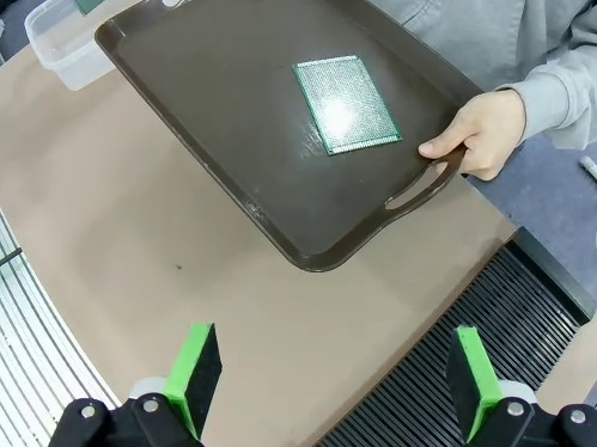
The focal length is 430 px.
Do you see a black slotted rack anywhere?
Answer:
Yes
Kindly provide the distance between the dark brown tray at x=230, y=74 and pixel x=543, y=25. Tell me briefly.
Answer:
That's roughly 41.8cm.
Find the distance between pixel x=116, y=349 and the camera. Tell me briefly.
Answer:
Close to 53.9cm.
